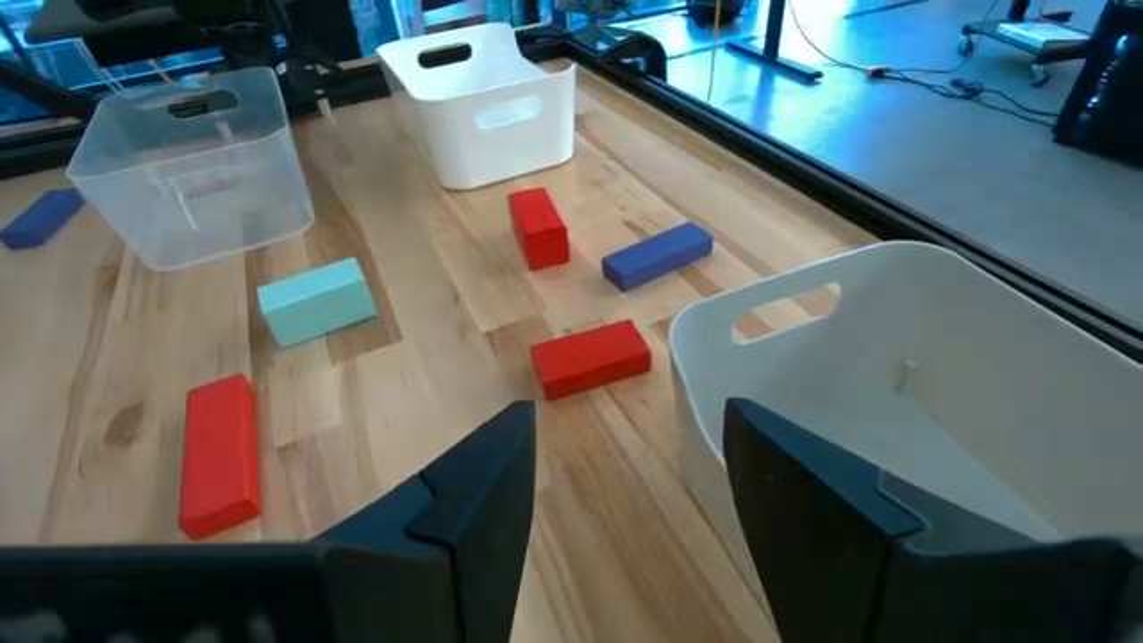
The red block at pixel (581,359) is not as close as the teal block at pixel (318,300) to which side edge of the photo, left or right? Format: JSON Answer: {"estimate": "left"}
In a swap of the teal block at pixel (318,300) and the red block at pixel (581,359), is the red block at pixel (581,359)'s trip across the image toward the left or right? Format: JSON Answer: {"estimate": "left"}
